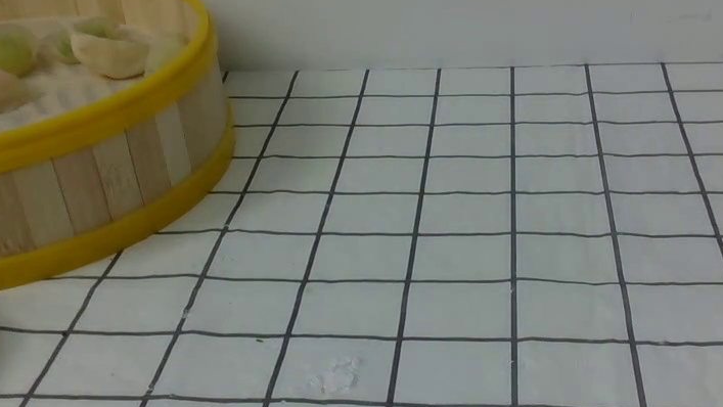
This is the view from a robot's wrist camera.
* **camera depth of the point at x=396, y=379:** 35.8 centimetres
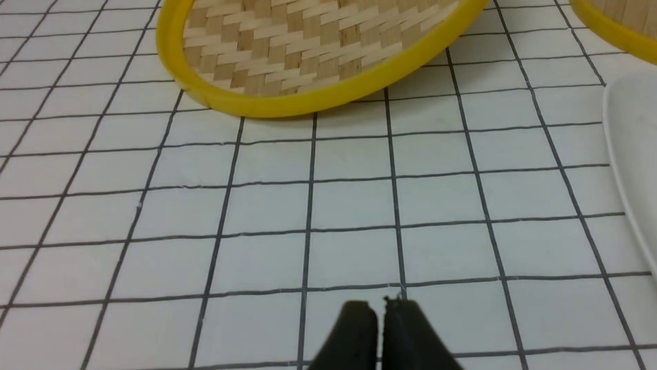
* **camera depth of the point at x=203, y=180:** 36.4 centimetres
